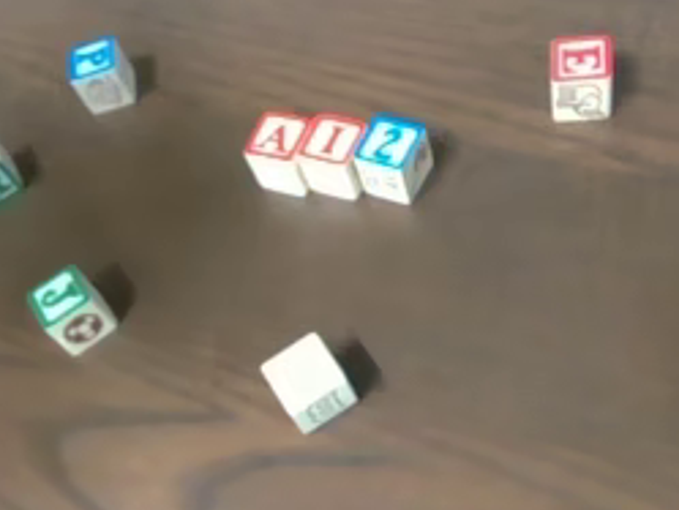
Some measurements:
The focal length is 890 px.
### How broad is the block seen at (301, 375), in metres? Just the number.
0.031

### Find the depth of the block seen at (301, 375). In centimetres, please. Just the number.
40.9

